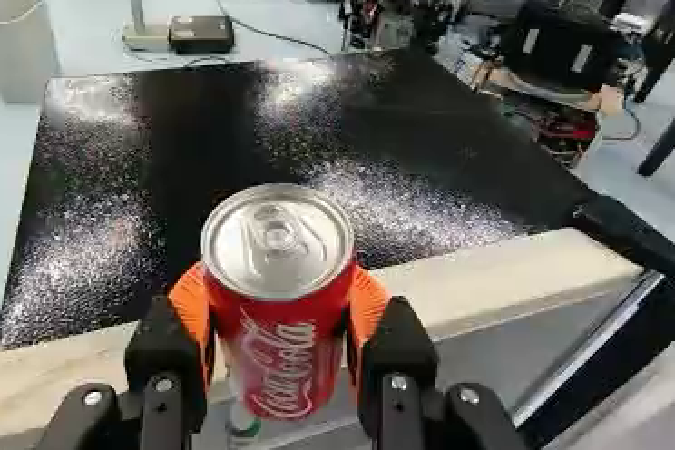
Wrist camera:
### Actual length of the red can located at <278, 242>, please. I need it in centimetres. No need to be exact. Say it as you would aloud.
eleven centimetres

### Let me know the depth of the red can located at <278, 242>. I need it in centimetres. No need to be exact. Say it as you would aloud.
sixteen centimetres

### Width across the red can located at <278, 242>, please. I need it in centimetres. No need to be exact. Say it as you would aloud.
five centimetres

